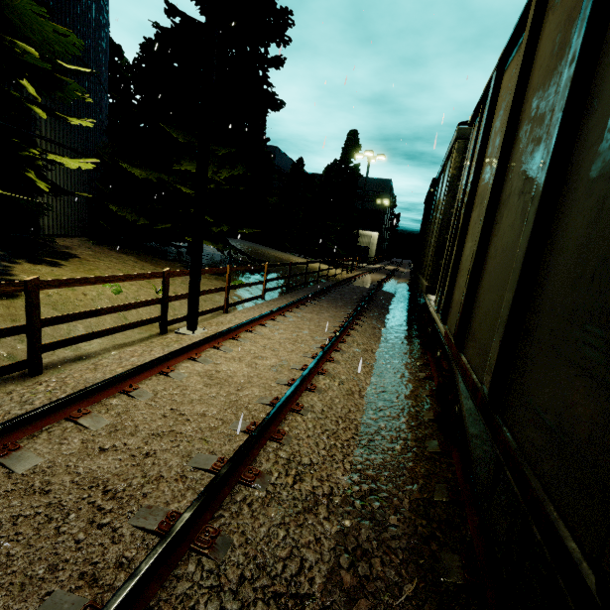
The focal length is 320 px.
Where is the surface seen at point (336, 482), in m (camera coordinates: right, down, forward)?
(0.32, 1.79, 3.18)

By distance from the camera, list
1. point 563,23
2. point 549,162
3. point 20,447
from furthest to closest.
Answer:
point 20,447 > point 563,23 > point 549,162

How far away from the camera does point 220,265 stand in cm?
1456

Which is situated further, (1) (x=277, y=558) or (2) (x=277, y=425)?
(2) (x=277, y=425)

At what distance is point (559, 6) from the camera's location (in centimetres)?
202

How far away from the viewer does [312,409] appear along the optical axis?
4.35 m

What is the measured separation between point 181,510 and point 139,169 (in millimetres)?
12453

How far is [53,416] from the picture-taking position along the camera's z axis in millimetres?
3335

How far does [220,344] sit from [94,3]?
14622 millimetres

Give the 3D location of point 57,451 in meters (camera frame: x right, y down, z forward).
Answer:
(-2.33, 1.38, 2.98)

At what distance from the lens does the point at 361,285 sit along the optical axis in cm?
2021

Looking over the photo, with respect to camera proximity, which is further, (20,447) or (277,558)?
(20,447)

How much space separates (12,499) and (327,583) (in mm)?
2476

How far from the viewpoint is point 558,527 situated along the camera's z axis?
101 centimetres

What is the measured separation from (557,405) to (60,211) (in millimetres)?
14257

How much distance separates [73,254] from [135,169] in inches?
157

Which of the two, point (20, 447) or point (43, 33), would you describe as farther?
point (43, 33)

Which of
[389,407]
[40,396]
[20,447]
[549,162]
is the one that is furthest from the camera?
[389,407]

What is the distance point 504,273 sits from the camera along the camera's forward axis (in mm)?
2083

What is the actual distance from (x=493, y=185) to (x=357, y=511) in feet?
9.91

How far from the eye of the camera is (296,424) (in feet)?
12.9

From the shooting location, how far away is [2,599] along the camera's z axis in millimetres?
1823

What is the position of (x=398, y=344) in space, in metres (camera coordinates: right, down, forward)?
(2.38, 1.02, 8.12)
